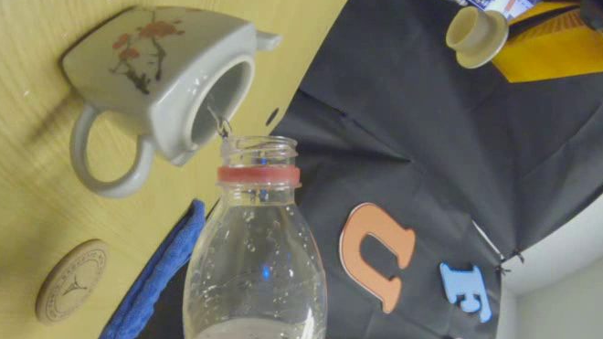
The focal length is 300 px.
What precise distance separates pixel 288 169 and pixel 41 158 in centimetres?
11.6

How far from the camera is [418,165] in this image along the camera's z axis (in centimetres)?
127.0

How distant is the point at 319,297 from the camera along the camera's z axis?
0.100 metres

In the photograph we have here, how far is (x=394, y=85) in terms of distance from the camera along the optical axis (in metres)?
1.041

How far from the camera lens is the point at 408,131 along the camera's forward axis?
116.3cm

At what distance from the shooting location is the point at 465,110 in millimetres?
1004

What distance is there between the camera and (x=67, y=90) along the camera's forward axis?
0.095m

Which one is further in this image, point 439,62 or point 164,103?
point 439,62

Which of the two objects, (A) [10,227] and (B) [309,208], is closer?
(A) [10,227]

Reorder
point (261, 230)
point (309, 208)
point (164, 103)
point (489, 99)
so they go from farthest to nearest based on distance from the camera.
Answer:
point (489, 99) → point (309, 208) → point (261, 230) → point (164, 103)

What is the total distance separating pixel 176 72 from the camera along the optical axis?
0.251 ft

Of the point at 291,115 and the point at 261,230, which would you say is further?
the point at 291,115

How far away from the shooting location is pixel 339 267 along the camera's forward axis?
79.0 cm

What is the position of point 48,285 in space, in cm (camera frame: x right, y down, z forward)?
(-17.2, 7.8, 12.9)

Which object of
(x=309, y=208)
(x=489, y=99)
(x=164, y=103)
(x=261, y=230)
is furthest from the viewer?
(x=489, y=99)

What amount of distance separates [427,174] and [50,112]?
4.504ft

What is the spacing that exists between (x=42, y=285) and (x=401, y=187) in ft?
3.877

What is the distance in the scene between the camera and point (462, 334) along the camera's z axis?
0.935 m

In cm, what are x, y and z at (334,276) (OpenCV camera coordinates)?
(10.0, 33.1, 76.3)

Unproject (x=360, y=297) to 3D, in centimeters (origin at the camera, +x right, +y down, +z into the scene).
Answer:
(18.4, 40.9, 76.8)

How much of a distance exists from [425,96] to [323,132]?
432mm
